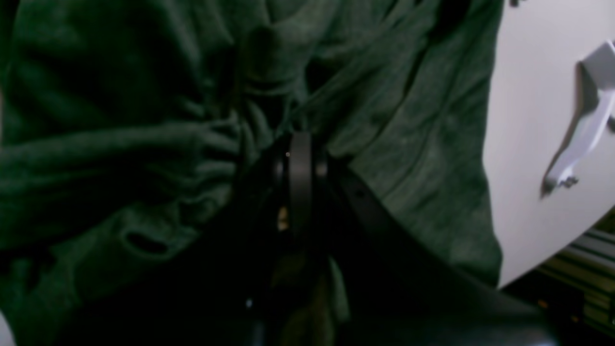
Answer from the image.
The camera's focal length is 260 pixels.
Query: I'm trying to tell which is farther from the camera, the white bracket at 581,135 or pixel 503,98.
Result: The white bracket at 581,135
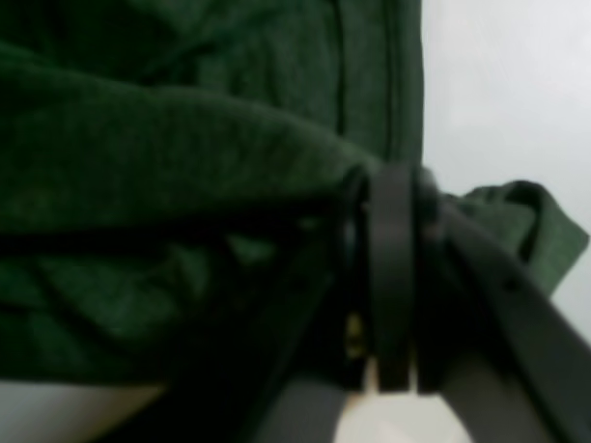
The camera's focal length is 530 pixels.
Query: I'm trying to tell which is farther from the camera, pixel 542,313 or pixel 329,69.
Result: Pixel 329,69
